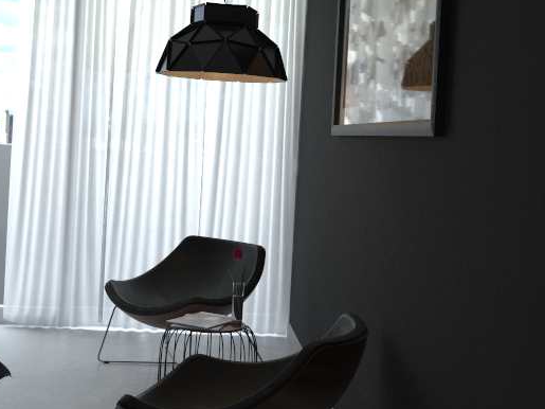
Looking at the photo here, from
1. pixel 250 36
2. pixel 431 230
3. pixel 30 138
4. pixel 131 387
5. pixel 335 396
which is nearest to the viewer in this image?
pixel 431 230

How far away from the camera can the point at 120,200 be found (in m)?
6.07

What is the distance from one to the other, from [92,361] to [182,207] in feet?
4.09

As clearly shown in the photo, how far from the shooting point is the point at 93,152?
6023 millimetres

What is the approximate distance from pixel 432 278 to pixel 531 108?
2.77 feet

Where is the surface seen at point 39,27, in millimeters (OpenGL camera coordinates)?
(-1490, 1136, -5967)

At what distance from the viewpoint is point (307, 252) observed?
547 centimetres

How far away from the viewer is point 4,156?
20.1 feet

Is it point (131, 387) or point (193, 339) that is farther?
point (193, 339)

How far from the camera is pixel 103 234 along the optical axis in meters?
6.09

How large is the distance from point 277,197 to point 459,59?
12.1 ft

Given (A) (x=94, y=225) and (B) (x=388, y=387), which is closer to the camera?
(B) (x=388, y=387)

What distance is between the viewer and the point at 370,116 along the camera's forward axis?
369 cm

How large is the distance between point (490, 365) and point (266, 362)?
1.55 m

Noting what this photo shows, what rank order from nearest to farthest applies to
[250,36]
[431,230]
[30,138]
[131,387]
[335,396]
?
[431,230] < [335,396] < [250,36] < [131,387] < [30,138]

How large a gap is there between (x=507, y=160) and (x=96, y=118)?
14.2ft

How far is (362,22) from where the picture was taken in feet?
13.0

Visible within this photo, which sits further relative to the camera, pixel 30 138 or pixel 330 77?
pixel 30 138

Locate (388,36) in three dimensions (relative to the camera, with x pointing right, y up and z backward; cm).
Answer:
(43, 62, -340)

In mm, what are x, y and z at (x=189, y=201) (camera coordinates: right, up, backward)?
(-541, 19, -6152)

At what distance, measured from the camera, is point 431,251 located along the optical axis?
270 centimetres

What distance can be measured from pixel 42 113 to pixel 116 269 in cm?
111

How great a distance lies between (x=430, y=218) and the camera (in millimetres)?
2729
